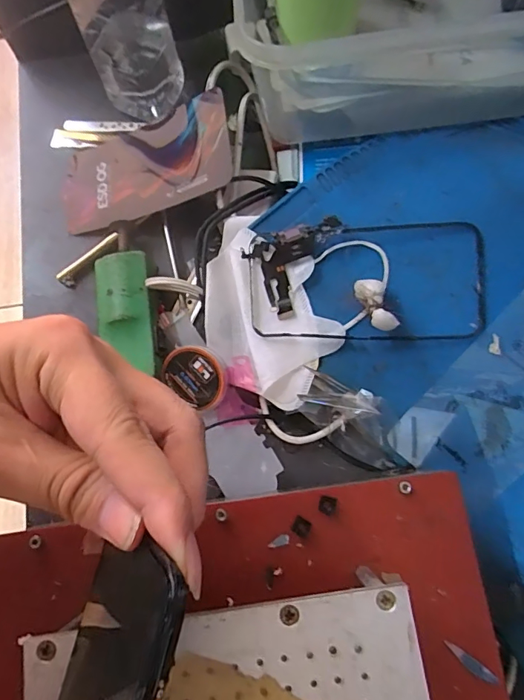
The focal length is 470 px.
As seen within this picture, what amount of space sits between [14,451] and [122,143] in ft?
1.060

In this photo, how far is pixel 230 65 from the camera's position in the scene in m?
0.383

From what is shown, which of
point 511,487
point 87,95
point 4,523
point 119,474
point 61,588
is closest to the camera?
point 119,474

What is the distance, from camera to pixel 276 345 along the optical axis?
0.327m

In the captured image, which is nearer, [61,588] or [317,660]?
[317,660]

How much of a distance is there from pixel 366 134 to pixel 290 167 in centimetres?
7.9

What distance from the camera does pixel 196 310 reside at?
375 millimetres

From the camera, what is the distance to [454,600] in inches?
9.35

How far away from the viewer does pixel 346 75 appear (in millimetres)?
306

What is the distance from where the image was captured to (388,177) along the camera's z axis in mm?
316

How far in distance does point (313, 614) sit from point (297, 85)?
30.9cm

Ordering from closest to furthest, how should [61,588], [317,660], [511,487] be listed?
[317,660], [61,588], [511,487]

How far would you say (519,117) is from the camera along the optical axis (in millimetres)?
314

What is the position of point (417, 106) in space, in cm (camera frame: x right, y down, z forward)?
(10.4, -16.3, 31.3)

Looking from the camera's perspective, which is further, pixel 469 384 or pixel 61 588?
pixel 469 384

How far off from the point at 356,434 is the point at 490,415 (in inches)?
3.42

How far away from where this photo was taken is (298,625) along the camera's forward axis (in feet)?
0.625

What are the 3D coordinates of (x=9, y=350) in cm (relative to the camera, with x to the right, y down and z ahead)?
(-9.0, 0.0, 16.6)

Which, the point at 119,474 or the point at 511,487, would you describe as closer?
the point at 119,474

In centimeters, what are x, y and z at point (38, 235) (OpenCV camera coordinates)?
(-18.7, -9.6, 39.2)

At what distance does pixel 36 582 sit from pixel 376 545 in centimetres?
18.2

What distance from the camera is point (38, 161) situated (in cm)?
41.1

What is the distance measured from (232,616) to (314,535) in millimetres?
70
